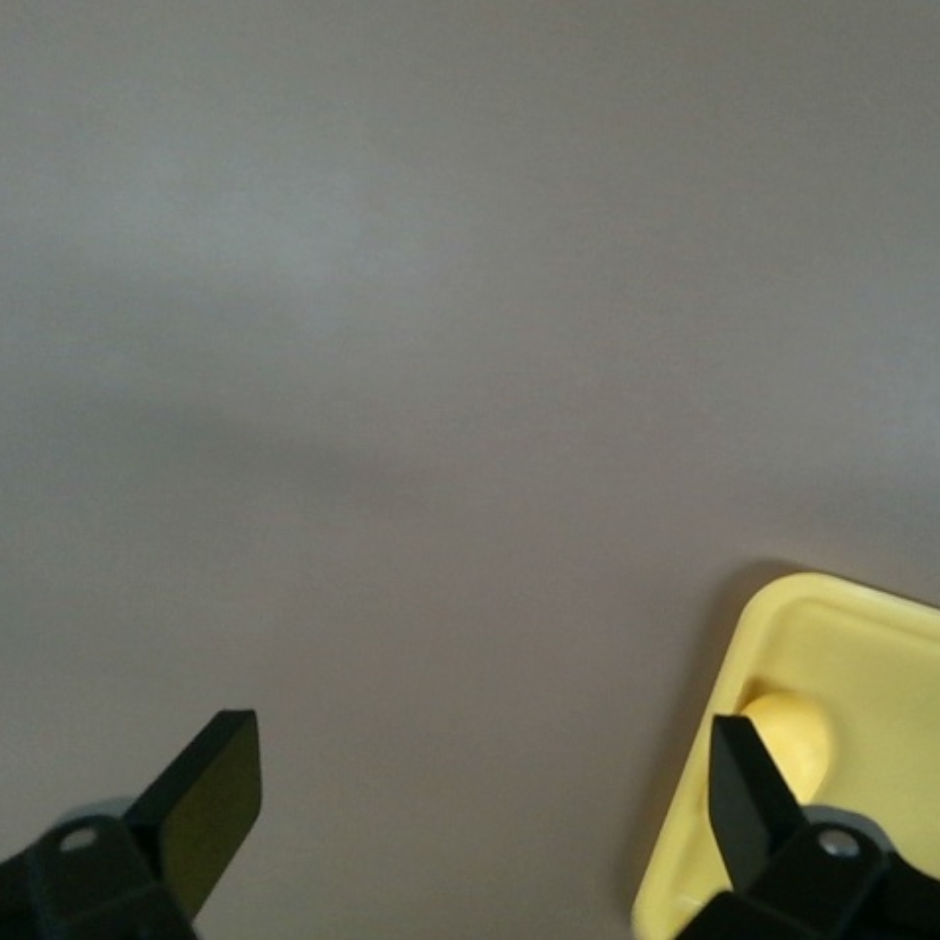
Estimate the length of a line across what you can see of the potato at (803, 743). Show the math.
Actual size: about 5.9 cm
Opposite edges: (771, 693), (824, 776)
Size in pixels = sqrt((824 - 771)^2 + (776 - 693)^2) = 98 px
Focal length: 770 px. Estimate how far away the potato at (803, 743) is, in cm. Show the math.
Distance from the camera = focal length * actual size / size in pixels = 770 * 5.9 / 98 = 46.4 cm
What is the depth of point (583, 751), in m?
0.477
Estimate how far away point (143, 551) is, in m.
0.505
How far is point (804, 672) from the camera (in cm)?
44.7
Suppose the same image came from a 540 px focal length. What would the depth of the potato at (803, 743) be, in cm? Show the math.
Distance from the camera = focal length * actual size / size in pixels = 540 * 5.9 / 98 = 32.5 cm
